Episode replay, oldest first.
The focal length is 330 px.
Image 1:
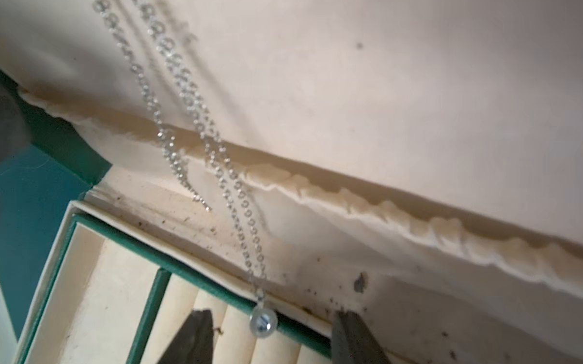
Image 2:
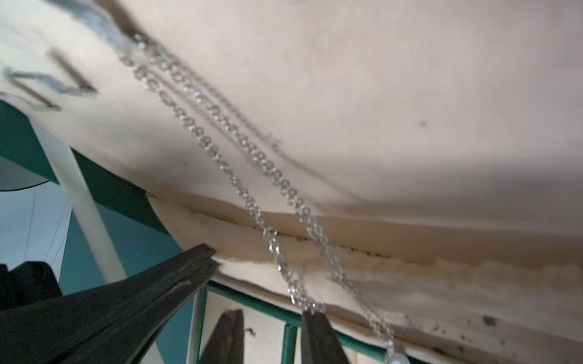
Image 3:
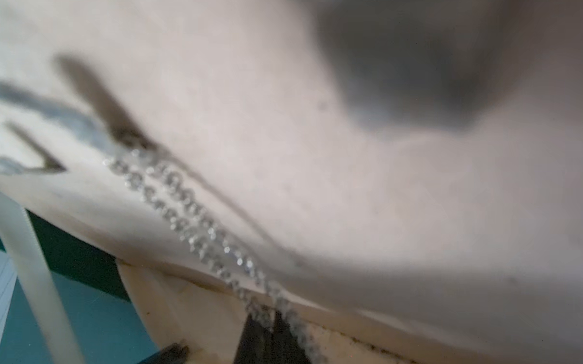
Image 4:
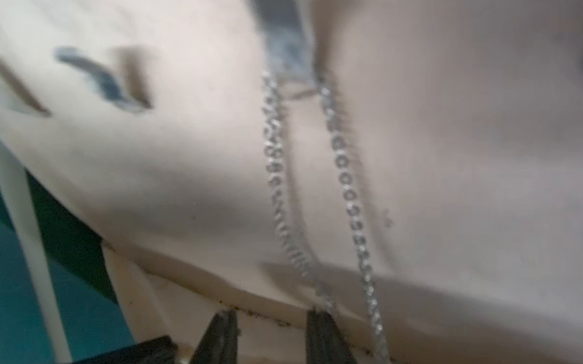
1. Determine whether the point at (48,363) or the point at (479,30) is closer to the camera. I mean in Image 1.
The point at (479,30)
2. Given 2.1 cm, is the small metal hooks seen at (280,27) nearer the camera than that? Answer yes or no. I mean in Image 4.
No
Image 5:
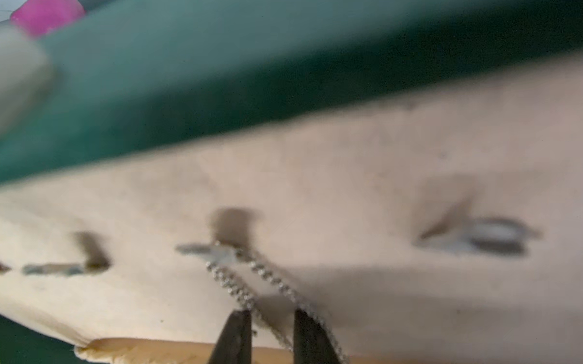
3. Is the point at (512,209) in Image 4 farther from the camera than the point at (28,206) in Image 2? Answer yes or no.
No
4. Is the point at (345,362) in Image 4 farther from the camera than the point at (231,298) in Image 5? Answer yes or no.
No
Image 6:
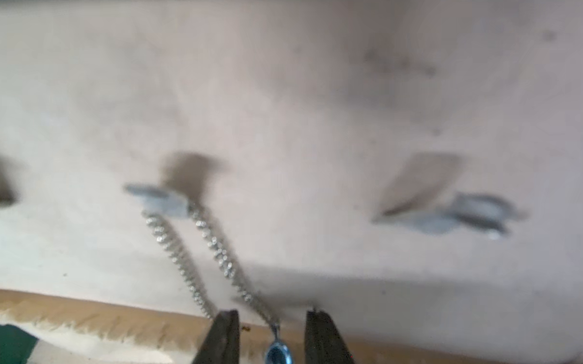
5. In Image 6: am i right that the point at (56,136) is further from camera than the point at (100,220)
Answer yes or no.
No
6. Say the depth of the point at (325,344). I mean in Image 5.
Around 8.5 cm
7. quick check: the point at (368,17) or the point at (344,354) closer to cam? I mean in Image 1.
The point at (368,17)
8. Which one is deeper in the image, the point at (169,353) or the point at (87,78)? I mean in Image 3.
The point at (169,353)
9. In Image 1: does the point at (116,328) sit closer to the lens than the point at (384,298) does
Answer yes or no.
No
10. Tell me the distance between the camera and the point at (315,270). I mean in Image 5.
Around 8.9 cm
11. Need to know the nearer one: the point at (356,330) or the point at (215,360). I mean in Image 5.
The point at (215,360)
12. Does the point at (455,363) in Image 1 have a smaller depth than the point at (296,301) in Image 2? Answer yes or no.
Yes
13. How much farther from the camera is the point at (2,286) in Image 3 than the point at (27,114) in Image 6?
46.7 cm
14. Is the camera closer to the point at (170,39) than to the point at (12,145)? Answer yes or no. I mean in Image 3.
Yes
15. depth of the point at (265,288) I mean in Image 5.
Around 9.8 cm
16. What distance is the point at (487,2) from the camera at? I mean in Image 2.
Around 3.7 cm
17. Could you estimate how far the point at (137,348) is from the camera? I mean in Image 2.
Around 12.2 cm
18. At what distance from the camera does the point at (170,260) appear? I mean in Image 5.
Around 9.5 cm
